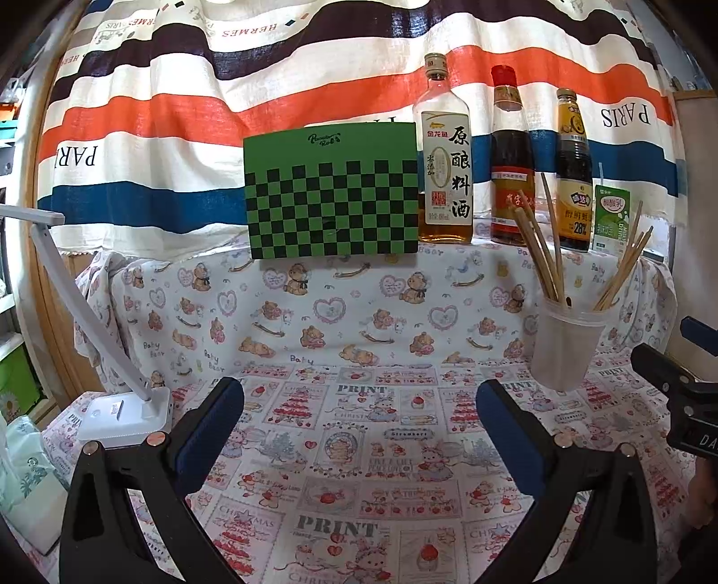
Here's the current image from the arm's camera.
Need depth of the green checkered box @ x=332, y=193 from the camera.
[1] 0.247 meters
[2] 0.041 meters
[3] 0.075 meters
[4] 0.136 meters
[1] 0.247 meters
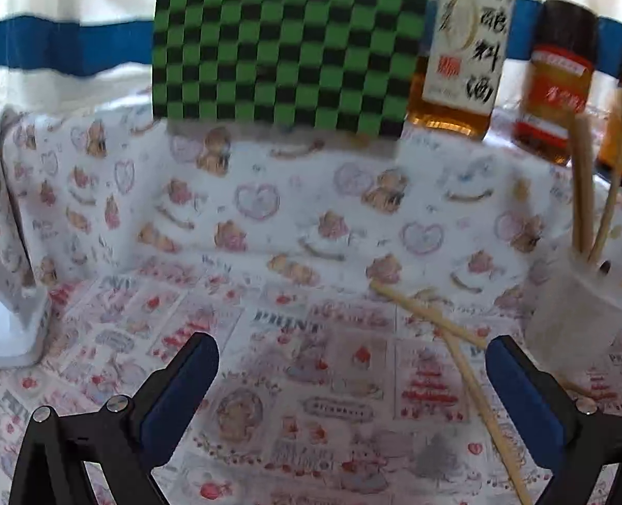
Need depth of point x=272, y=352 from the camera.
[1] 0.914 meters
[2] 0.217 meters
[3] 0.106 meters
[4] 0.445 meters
[2] 0.217 meters
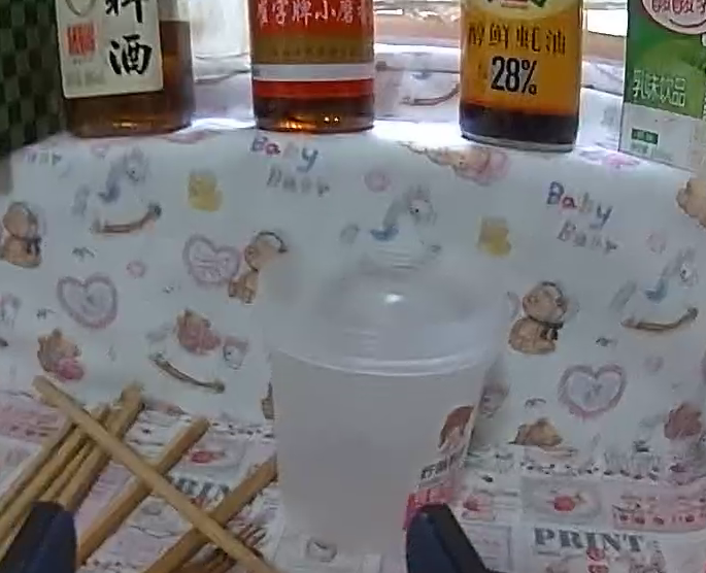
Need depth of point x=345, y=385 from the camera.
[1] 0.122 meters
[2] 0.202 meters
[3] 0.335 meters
[2] 0.202 meters
